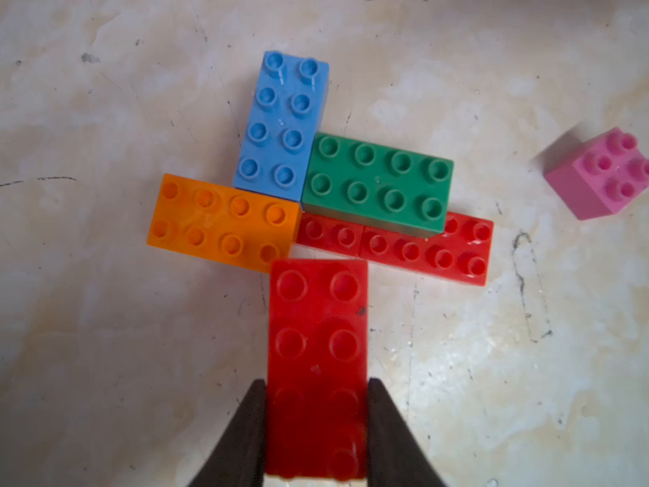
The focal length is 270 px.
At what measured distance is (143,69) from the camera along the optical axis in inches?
6.48

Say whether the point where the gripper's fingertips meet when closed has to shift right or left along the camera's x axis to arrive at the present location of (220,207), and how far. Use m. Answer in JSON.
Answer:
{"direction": "left", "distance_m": 0.042}

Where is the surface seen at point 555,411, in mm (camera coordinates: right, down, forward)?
(123, 84, 152)

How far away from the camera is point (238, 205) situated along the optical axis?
0.388 feet

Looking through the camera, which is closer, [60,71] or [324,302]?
[324,302]

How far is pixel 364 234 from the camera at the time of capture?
0.138 metres

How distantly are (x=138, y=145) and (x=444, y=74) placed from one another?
189mm

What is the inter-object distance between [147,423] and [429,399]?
0.154m

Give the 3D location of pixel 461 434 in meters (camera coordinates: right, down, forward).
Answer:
(0.073, 0.096, 0.150)

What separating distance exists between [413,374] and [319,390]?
0.089 metres

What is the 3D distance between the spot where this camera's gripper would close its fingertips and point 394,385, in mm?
73

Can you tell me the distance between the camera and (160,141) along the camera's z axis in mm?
161

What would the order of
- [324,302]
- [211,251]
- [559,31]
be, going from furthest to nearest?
[559,31]
[211,251]
[324,302]

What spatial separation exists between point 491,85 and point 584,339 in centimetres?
14.5

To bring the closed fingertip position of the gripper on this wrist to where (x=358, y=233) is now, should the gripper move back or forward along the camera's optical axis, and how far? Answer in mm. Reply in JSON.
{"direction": "forward", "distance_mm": 43}

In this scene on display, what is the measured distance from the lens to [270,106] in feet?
0.398

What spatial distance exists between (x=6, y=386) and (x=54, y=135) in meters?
0.138

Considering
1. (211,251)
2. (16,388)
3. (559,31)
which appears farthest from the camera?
(559,31)

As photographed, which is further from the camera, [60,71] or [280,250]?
[60,71]

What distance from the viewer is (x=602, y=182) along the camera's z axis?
0.144 metres

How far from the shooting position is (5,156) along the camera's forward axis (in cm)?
15.8

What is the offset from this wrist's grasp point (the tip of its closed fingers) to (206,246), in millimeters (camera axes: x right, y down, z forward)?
(-48, -48, 22)

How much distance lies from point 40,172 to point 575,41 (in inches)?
13.11

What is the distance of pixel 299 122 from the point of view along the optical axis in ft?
0.403

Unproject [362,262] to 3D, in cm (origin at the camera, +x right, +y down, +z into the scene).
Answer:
(1.2, 0.5, 8.7)

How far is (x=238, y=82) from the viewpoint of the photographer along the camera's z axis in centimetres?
16.5

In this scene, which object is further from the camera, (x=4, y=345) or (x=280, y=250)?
(x=4, y=345)
